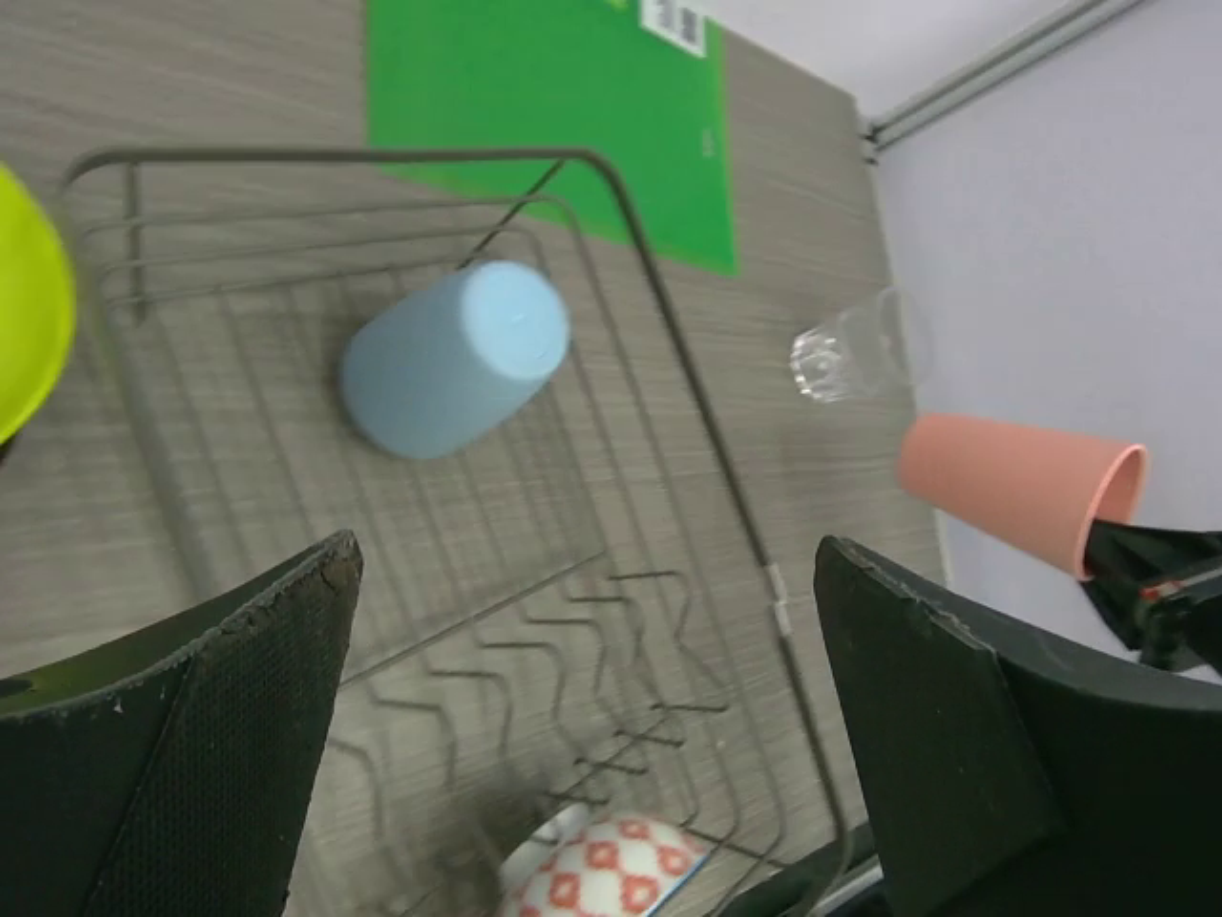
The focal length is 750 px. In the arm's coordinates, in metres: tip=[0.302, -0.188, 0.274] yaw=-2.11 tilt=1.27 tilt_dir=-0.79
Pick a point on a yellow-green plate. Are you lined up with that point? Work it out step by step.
Yellow-green plate: pixel (23, 297)
Going straight down, the gripper lands at: (254, 637)
Gap right in the picture ≈ -0.108 m
Gap up in the picture ≈ 0.114 m
Picture right, in the arm's axes = (cos(yaw), sin(yaw)) = (cos(-2.11), sin(-2.11)) = (-0.513, -0.858)
Picture up, in the arm's axes = (-sin(yaw), cos(yaw)) = (0.858, -0.513)
Move = gap right × picture right + gap up × picture up = -0.108 × (-0.513, -0.858) + 0.114 × (0.858, -0.513) = (0.153, 0.034) m
Goal = tip + move = (0.302, -0.188) + (0.153, 0.034) = (0.455, -0.154) m
Length of the move = √(0.153² + 0.034²) = 0.157 m
Lined up (within 0.02 m)? 0.157 ≥ 0.02, so no
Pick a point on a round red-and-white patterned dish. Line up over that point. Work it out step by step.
Round red-and-white patterned dish: pixel (621, 870)
Going straight down, the gripper lands at: (254, 637)
Gap right in the picture ≈ 0.127 m
Gap up in the picture ≈ -0.095 m
Picture right, in the arm's axes = (cos(yaw), sin(yaw)) = (cos(-2.11), sin(-2.11)) = (-0.513, -0.858)
Picture up, in the arm's axes = (-sin(yaw), cos(yaw)) = (0.858, -0.513)
Move = gap right × picture right + gap up × picture up = 0.127 × (-0.513, -0.858) + (-0.095) × (0.858, -0.513) = (-0.147, -0.060) m
Goal = tip + move = (0.302, -0.188) + (-0.147, -0.060) = (0.155, -0.248) m
Length of the move = √((-0.147)² + (-0.060)²) = 0.159 m
Lined up before moving (within 0.02 m)? 0.159 ≥ 0.02, so no
